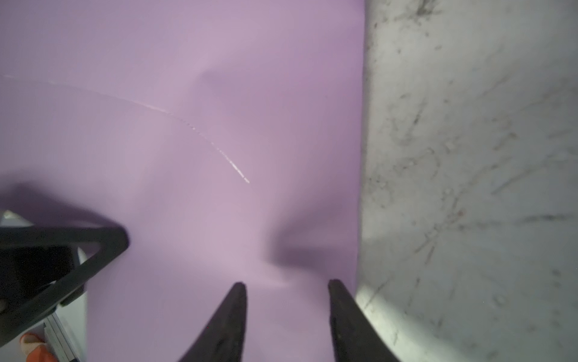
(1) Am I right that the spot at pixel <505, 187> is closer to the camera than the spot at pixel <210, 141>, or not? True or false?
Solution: True
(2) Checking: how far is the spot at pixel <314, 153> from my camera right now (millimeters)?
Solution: Maybe 101 millimeters.
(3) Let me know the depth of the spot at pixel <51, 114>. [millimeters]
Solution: Looks like 122 millimeters.
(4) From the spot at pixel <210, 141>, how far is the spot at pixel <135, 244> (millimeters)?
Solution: Just about 92 millimeters.
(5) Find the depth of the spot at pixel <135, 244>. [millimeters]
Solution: Close to 137 millimeters.
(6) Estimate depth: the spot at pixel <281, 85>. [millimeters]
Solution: Roughly 96 millimeters.
